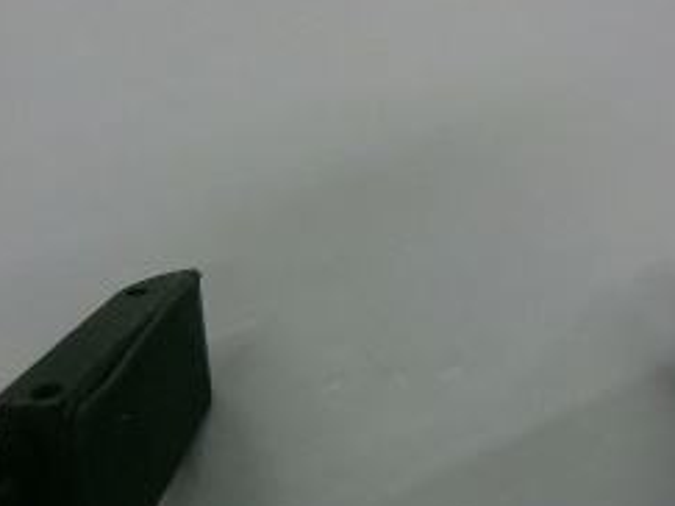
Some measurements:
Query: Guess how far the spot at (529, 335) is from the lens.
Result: ~109 millimeters
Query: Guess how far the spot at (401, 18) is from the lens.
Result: ~150 millimeters
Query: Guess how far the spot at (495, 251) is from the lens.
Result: ~116 millimeters
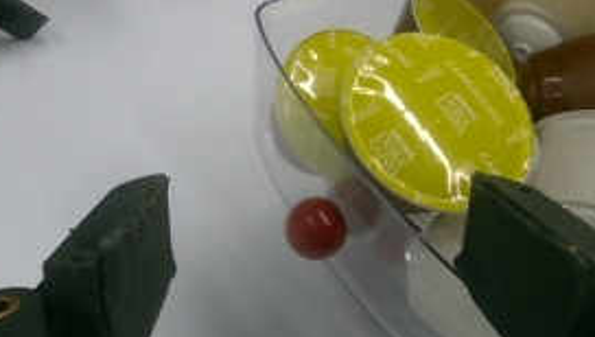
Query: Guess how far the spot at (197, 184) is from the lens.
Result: ~278 millimeters
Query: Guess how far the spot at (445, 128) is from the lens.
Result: ~135 millimeters
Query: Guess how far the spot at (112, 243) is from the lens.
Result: ~69 millimeters
